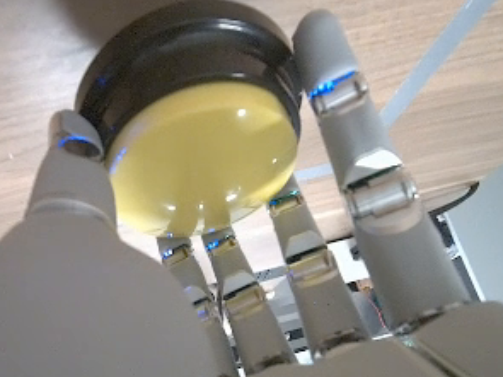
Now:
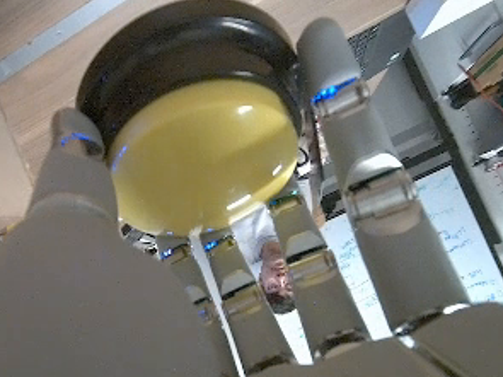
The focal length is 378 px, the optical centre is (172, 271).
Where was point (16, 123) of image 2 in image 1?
out of view
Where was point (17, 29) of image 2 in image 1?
out of view
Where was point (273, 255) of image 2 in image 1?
out of view
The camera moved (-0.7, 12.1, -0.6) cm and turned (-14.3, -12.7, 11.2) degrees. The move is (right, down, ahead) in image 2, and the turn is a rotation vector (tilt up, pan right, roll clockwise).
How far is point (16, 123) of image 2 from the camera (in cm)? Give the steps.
Same point in image 1: out of view, so can't triangulate
Depth by eye ≈ 39.3 cm
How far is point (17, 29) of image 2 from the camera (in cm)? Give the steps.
Same point in image 1: out of view, so can't triangulate
Depth by eye ≈ 29.1 cm
